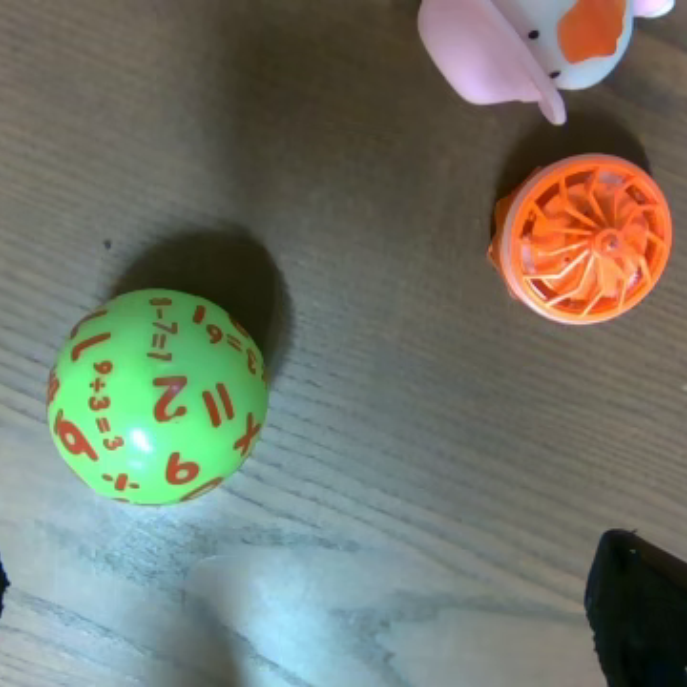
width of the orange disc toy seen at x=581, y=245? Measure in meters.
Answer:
Roughly 0.052m
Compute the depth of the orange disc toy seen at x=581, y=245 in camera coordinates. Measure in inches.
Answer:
Roughly 7.3in
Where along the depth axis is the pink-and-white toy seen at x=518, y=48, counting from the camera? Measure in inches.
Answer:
Roughly 6.3in
